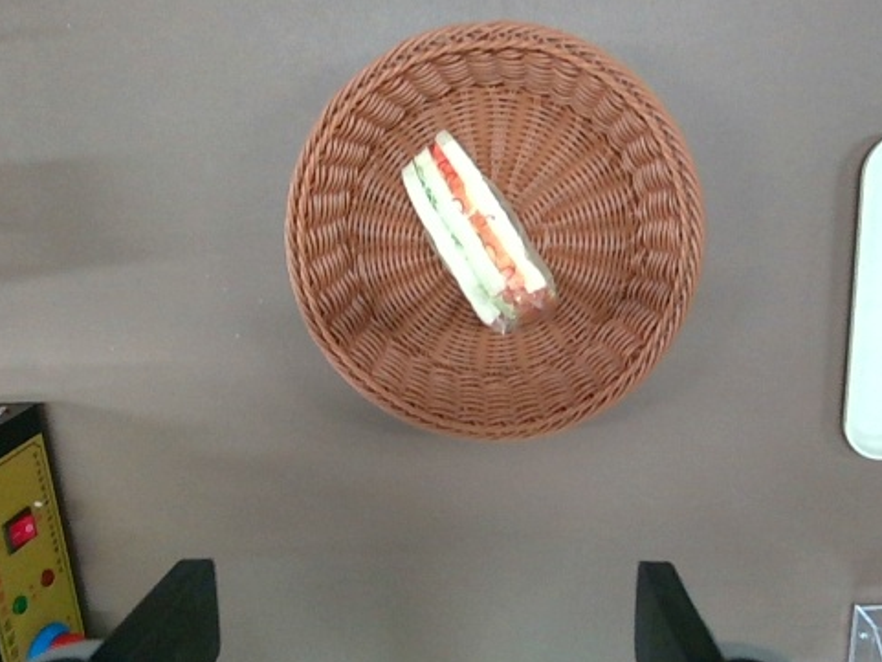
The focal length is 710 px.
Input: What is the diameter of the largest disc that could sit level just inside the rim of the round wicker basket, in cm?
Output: 27
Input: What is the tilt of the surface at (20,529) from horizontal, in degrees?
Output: 90
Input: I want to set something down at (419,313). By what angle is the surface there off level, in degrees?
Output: 1
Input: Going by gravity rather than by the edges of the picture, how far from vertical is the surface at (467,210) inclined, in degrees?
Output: 48
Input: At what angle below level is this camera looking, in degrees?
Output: 75
